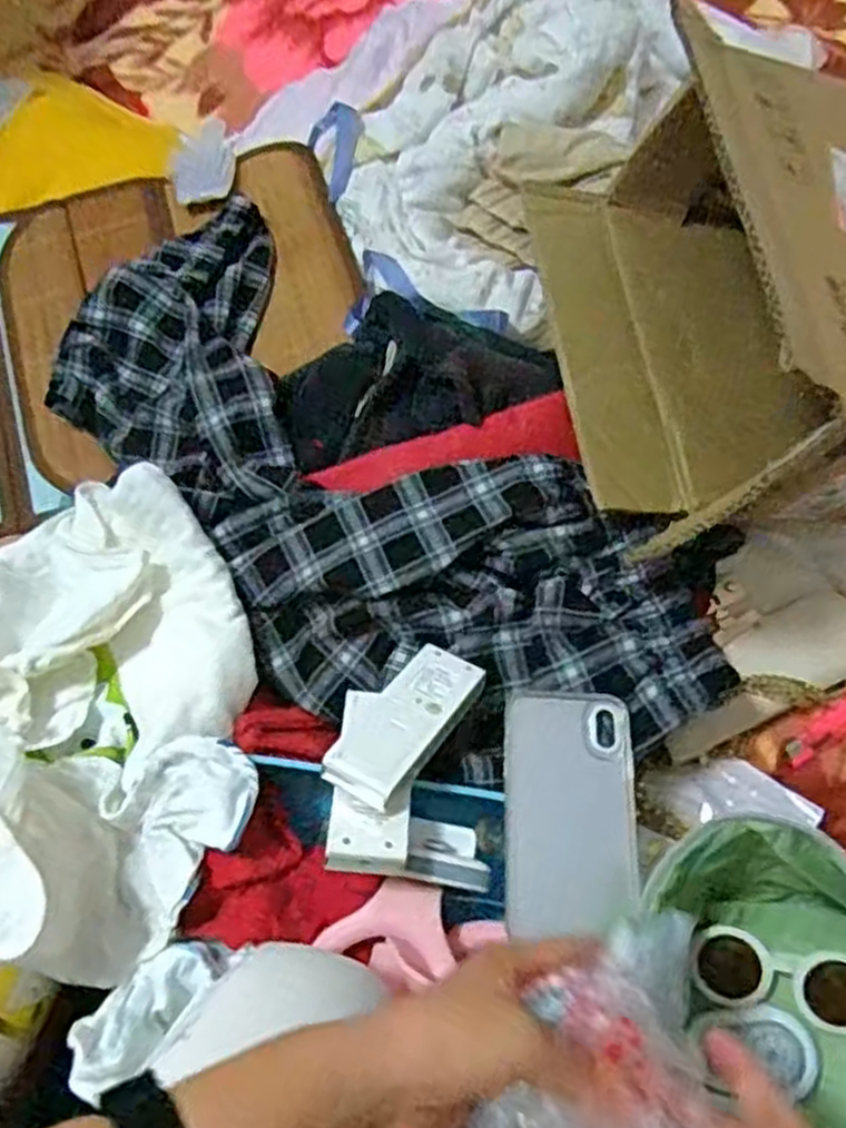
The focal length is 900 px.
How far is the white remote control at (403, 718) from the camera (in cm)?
54.4
